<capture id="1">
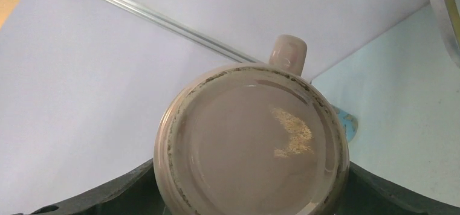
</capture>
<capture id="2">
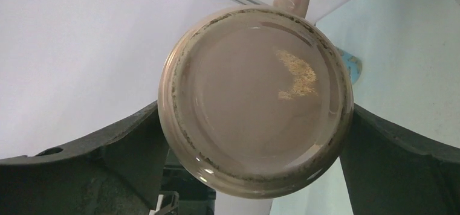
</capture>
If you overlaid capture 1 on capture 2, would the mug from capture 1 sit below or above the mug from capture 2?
below
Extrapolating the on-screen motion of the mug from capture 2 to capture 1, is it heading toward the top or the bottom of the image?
the bottom
